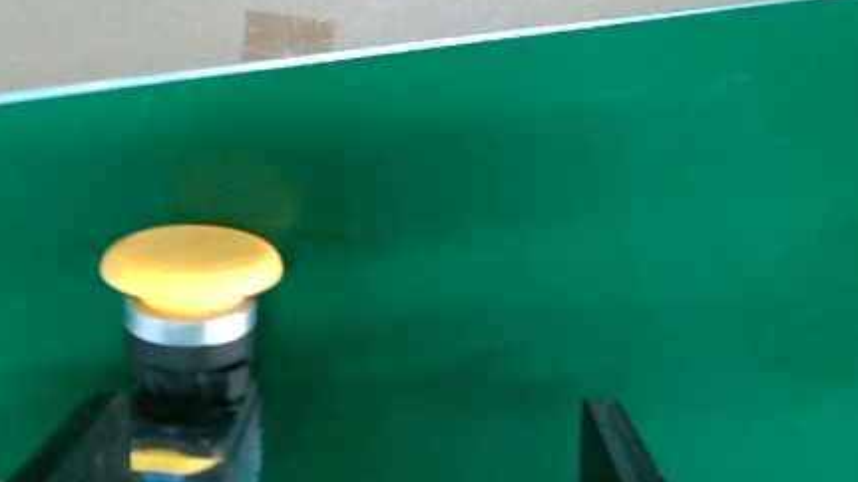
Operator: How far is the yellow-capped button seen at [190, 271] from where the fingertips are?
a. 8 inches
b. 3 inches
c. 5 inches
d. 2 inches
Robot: d
